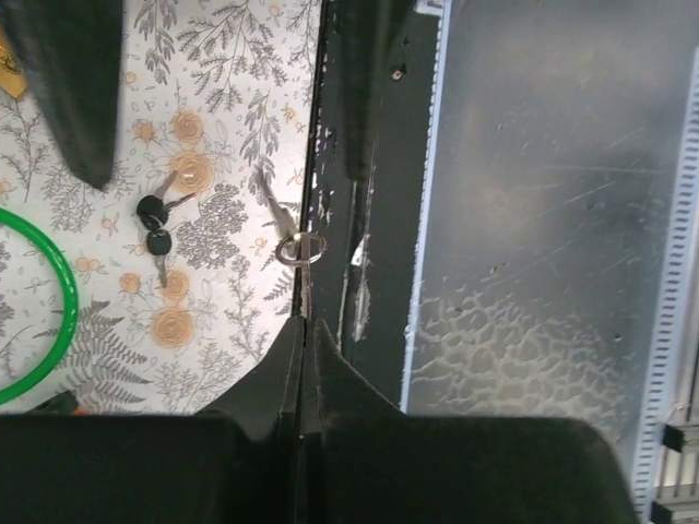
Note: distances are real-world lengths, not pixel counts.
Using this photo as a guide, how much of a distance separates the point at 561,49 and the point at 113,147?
1.856ft

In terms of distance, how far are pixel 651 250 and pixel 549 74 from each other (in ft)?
0.846

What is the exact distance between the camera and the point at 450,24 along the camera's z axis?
0.497m

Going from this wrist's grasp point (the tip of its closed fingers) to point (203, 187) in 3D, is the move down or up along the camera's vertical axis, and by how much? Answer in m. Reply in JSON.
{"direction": "up", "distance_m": 0.091}

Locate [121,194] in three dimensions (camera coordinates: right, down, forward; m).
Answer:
(-0.207, -0.061, 0.411)

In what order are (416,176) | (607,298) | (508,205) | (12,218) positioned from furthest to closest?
(607,298) → (508,205) → (416,176) → (12,218)

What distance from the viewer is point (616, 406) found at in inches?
24.31

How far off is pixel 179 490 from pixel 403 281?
479mm

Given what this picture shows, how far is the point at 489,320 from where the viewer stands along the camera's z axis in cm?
54.4

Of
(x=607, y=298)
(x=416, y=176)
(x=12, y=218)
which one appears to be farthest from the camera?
(x=607, y=298)

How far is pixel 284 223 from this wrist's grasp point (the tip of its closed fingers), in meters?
0.322

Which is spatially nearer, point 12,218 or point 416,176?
point 12,218

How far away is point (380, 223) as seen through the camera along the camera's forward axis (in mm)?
490

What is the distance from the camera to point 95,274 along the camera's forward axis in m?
0.409

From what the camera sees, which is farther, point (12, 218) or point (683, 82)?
point (683, 82)

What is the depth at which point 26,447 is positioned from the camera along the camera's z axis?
31 mm

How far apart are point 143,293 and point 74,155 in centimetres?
35.5

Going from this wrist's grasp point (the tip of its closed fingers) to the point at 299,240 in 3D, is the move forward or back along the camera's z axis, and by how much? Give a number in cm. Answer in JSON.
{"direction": "forward", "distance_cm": 31.8}

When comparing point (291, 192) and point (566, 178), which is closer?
point (291, 192)

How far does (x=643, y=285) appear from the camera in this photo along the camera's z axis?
614mm

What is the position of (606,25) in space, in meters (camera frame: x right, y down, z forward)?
(0.294, -0.271, 0.561)

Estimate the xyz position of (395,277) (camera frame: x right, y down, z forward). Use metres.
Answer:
(0.048, 0.017, 0.500)

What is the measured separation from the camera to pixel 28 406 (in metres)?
0.399

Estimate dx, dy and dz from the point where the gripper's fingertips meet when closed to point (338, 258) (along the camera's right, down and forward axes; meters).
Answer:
(0.001, -0.024, 0.333)

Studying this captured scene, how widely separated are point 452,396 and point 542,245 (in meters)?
0.202

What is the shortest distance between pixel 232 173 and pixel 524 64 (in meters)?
0.342

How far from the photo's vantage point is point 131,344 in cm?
42.3
